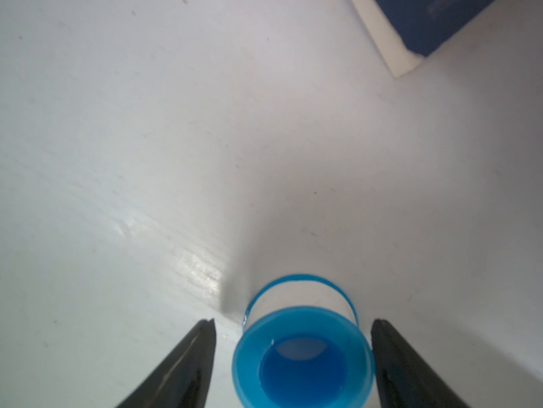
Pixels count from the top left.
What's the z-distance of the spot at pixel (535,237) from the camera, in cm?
9.0 cm
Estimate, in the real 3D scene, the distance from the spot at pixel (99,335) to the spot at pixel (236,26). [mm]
139 mm
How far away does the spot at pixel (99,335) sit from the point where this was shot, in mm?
115 mm
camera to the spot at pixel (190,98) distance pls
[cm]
8.9 cm
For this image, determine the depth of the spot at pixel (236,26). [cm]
8.3 cm
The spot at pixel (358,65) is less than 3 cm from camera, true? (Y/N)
N
